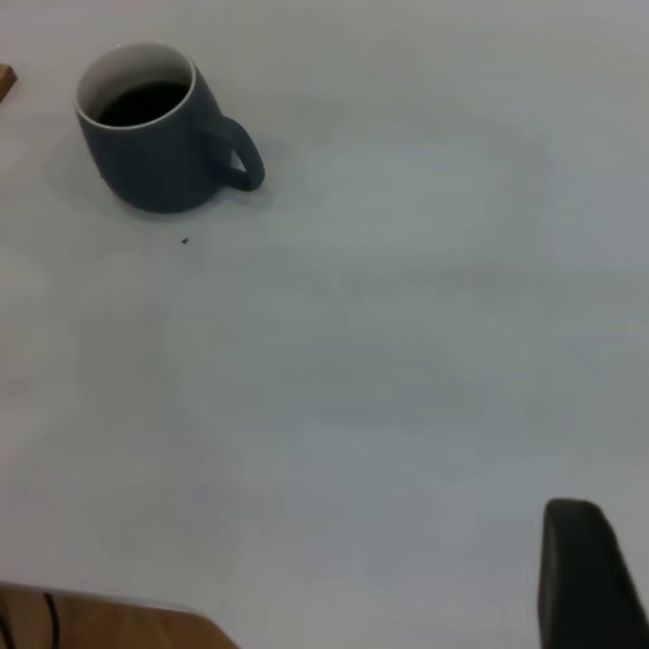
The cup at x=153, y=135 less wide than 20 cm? yes
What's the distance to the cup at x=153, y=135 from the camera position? 460 mm
